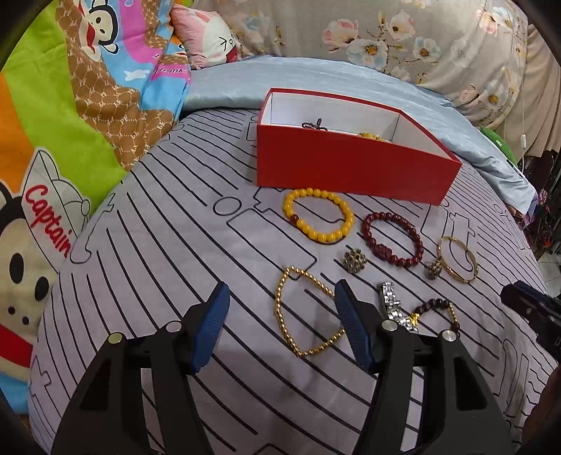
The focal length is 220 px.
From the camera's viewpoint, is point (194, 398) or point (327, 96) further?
point (327, 96)

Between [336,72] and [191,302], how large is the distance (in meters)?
0.965

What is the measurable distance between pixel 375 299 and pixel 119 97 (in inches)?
18.14

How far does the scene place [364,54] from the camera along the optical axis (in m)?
0.783

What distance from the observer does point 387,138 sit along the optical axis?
0.332m

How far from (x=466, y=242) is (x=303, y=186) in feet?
0.671

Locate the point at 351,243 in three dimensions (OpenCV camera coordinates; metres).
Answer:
(0.059, 0.013, 0.173)

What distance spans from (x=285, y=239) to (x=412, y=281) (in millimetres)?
113

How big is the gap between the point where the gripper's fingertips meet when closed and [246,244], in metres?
0.048

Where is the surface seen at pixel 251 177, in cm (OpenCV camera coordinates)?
(-3.1, -5.2, 22.2)

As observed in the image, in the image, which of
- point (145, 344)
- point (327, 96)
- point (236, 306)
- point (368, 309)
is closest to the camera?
point (145, 344)

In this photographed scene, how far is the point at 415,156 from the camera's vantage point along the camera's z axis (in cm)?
17.1

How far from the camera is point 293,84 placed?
42.3 centimetres

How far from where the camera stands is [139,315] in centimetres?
11.6

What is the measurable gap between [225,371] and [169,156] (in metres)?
0.251

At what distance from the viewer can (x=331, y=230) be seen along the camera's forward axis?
0.591 feet

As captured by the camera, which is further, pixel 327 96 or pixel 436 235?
pixel 327 96

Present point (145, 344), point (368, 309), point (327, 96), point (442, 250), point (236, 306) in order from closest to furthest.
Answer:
point (145, 344)
point (368, 309)
point (236, 306)
point (442, 250)
point (327, 96)

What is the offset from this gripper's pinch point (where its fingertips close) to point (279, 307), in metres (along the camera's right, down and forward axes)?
(-0.001, 0.016, 0.000)

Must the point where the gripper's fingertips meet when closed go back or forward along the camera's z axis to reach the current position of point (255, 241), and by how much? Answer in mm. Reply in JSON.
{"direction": "forward", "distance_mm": 36}

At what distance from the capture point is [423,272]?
0.514ft

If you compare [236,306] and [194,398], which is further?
[236,306]

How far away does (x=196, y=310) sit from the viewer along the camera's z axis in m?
0.086

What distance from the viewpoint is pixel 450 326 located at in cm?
12.2

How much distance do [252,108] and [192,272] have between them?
1.143 feet

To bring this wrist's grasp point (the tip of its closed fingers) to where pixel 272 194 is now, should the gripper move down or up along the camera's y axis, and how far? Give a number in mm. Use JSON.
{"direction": "up", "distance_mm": 67}

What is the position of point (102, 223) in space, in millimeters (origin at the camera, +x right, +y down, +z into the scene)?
(-179, -4, 163)
